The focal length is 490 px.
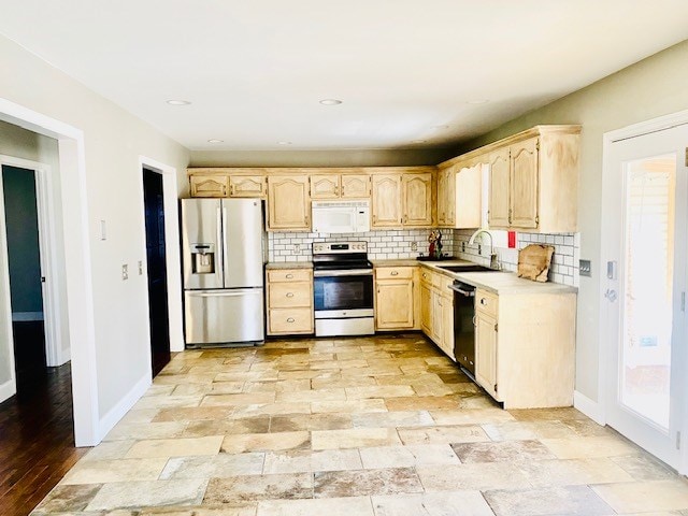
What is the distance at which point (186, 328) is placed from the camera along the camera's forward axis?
222 inches

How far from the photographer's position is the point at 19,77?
8.19ft

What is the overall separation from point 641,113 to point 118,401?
4060mm

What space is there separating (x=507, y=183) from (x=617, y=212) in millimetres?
1070

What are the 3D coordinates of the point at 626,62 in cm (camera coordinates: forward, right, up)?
(295, 170, 118)

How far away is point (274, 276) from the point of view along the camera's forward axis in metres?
5.86

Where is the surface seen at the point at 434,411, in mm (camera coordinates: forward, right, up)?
(3672, 683, -1152)

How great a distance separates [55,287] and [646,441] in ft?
17.1

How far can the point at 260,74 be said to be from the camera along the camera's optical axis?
3066 millimetres

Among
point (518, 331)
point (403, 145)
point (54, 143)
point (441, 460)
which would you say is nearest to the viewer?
point (441, 460)

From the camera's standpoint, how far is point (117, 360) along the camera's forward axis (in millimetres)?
3682

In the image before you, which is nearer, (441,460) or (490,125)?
(441,460)

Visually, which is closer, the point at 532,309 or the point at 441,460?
the point at 441,460

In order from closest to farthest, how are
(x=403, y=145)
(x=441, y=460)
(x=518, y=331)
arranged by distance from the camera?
(x=441, y=460), (x=518, y=331), (x=403, y=145)

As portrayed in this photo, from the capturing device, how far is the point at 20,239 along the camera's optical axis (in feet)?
22.3

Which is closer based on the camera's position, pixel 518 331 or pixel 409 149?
pixel 518 331

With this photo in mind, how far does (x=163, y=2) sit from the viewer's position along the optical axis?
2.04 metres

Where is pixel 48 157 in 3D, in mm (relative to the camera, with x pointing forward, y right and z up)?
(4770, -2881, 981)

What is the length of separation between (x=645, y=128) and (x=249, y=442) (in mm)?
3138

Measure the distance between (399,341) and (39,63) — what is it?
173 inches

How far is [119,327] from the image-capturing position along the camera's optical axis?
3738 mm

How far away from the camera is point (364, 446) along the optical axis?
3.13 m

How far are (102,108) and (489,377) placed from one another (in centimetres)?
353
